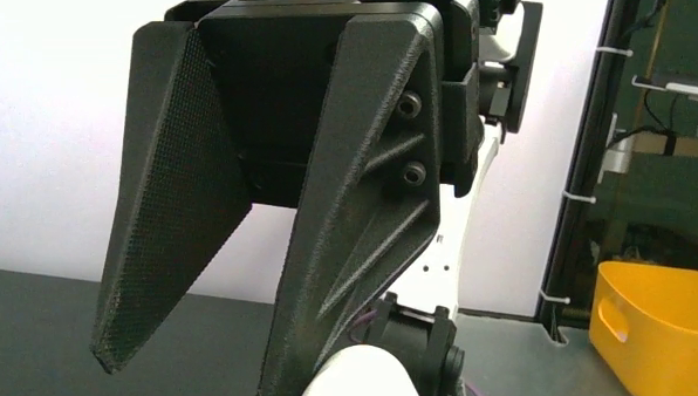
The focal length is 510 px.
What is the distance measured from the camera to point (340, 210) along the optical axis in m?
0.12

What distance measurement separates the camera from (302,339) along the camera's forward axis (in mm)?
116

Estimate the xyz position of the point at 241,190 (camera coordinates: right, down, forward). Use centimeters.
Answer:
(-3.7, -0.3, 17.8)

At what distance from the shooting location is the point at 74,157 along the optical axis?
0.76 metres

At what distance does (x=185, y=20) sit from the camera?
0.15 meters

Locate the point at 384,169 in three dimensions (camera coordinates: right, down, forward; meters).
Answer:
(0.010, -0.008, 0.140)

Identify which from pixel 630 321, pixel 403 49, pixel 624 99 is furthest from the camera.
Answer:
pixel 624 99

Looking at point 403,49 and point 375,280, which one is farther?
point 375,280

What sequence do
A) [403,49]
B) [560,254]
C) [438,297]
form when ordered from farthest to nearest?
[560,254] > [438,297] > [403,49]

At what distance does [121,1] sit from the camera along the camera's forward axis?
2.306 ft

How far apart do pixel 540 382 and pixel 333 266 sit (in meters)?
0.61

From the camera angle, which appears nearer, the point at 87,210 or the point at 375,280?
the point at 375,280

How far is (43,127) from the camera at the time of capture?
0.75m

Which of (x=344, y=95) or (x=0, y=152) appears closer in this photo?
(x=344, y=95)

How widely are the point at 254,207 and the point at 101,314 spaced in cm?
63.9

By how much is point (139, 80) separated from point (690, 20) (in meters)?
2.90

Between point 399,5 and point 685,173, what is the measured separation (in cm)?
307.2

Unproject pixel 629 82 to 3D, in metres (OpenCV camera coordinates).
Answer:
(0.387, -0.159, 0.693)

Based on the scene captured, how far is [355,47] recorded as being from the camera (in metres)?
0.12

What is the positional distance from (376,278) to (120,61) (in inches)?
27.61

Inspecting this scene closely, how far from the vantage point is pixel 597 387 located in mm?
640

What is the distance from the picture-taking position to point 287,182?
0.17m

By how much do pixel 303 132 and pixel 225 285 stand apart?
0.68 meters
